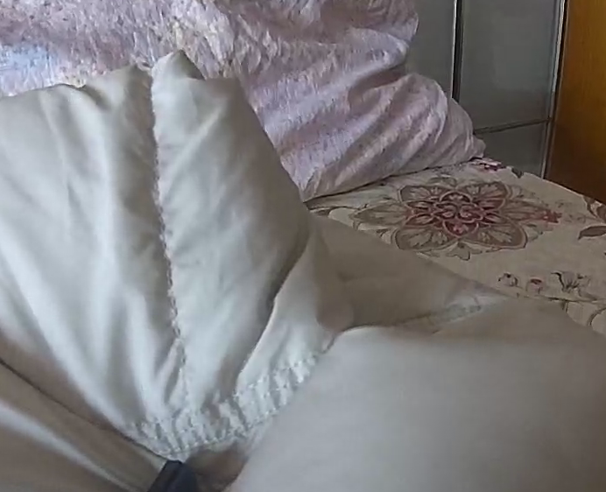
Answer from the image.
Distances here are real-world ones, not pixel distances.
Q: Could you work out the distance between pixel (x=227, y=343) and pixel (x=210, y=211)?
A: 30mm
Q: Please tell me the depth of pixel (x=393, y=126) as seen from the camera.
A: 543mm
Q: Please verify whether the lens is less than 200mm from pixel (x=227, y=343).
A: yes
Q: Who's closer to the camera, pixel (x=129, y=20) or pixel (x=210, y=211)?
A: pixel (x=210, y=211)
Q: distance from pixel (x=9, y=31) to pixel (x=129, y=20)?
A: 107mm
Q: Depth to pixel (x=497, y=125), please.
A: 1423mm
